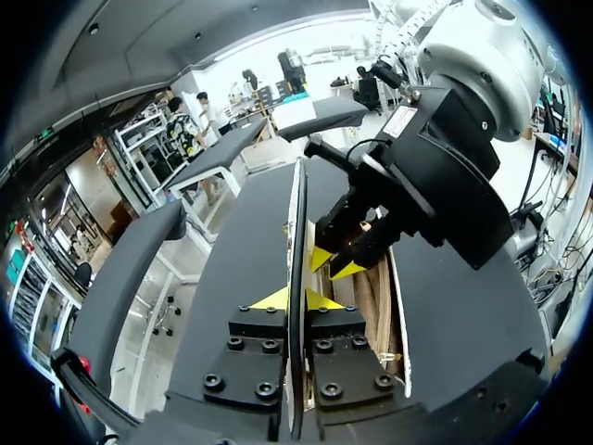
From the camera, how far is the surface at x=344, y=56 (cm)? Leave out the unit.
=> 156
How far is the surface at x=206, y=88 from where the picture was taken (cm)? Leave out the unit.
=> 407
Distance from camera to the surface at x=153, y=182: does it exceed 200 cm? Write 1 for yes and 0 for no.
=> 1
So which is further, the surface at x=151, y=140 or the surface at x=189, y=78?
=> surface at x=189, y=78
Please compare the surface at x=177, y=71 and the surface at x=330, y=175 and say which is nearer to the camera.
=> surface at x=330, y=175
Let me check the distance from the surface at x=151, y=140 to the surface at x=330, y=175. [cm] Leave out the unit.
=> 376
